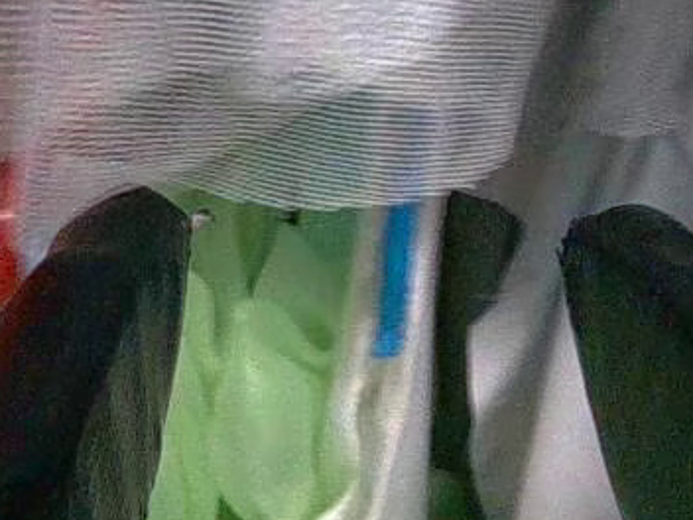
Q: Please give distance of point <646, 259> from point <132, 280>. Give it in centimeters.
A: ~5.2 centimetres
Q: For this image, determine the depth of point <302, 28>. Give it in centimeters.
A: ~8.7 centimetres
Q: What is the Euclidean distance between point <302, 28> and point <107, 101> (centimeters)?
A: ~2.7 centimetres
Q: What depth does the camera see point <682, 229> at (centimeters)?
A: ~9.0 centimetres
